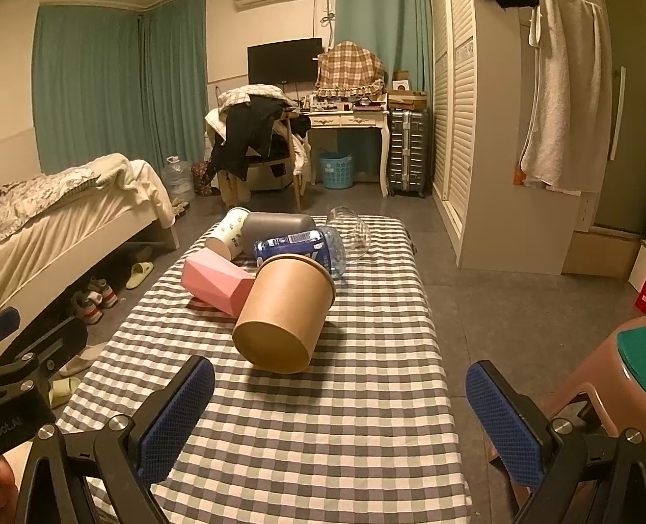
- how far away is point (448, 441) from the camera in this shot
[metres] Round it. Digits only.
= 0.2
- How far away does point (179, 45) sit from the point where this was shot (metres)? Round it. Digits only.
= 2.5
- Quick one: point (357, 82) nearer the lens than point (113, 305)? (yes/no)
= No
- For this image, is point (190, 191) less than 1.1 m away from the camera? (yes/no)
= No
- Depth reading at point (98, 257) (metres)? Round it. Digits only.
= 1.2
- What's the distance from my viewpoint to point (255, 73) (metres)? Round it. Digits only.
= 2.5
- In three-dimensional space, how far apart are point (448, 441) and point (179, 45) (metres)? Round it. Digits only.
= 3.9
